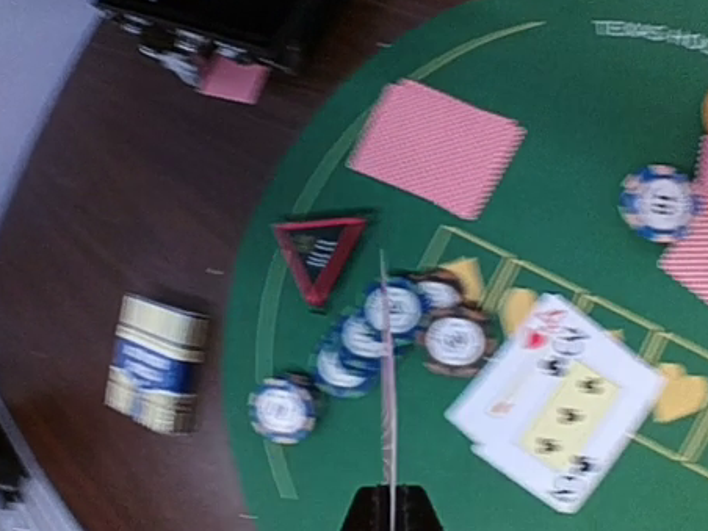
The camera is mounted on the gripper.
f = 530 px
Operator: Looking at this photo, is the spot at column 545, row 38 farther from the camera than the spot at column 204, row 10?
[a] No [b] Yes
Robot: a
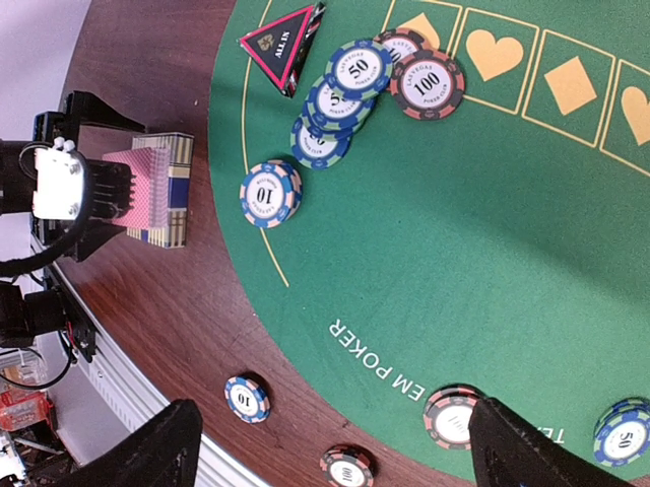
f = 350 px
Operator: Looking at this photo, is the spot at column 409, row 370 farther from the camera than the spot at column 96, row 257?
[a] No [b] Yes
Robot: a
